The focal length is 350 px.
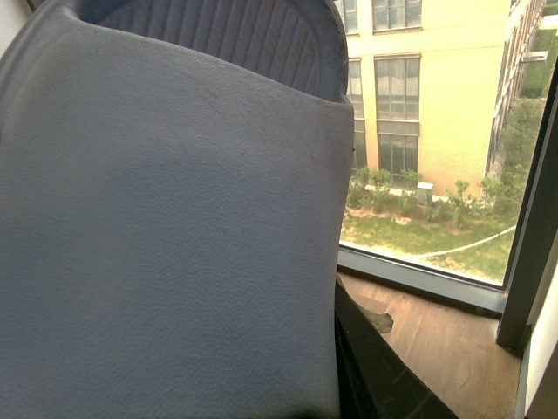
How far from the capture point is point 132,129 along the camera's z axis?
0.07m

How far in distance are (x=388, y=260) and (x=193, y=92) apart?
3.845ft

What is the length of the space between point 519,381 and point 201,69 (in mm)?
999

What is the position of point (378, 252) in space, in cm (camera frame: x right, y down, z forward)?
(33.2, 12.5, 115.2)

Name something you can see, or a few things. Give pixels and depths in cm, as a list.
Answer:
- blue slipper [166, 219]: 6.4 cm

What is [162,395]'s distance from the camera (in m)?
0.06

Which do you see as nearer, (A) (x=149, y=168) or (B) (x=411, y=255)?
(A) (x=149, y=168)

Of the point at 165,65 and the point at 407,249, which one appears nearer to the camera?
the point at 165,65

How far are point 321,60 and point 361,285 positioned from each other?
3.615 ft

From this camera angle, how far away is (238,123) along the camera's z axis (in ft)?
0.23

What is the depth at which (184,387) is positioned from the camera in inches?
2.46

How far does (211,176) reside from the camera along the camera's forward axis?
66mm

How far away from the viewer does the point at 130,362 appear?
6.4 centimetres

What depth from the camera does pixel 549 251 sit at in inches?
27.32

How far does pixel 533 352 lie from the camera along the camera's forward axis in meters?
0.72

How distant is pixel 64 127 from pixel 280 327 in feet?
0.19

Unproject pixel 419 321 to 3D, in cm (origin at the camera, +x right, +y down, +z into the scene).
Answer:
(40.0, 30.2, 98.0)
